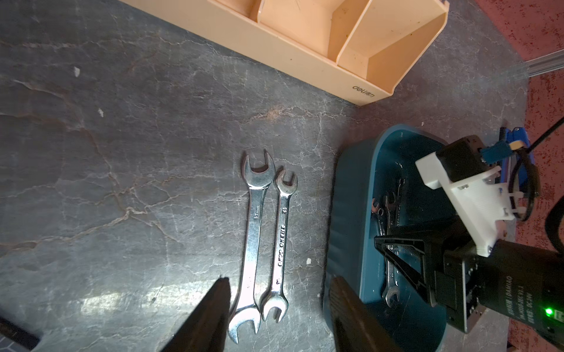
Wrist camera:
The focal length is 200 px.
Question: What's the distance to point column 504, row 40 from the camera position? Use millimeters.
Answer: 475 mm

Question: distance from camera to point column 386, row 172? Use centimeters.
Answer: 28.6 cm

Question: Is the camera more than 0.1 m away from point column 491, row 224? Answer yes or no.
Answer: yes

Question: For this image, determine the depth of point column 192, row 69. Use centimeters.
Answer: 17.6 cm

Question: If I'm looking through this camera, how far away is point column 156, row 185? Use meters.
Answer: 0.165 m

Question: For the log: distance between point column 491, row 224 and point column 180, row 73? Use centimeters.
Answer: 29.8 cm

